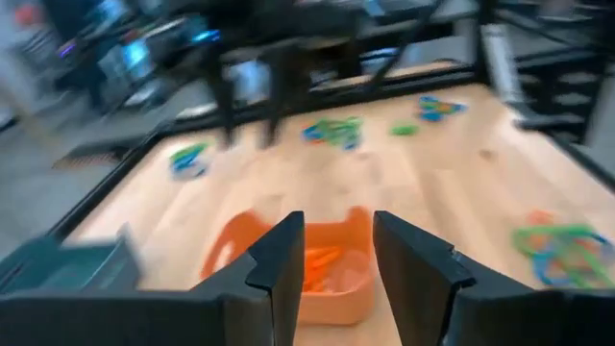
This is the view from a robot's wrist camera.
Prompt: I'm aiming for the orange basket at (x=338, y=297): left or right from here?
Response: right

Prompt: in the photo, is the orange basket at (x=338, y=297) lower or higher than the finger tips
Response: lower

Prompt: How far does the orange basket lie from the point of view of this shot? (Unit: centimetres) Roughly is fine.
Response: 23 centimetres

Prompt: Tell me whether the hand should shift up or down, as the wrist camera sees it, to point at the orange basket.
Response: down

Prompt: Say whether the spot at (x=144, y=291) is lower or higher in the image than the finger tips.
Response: lower

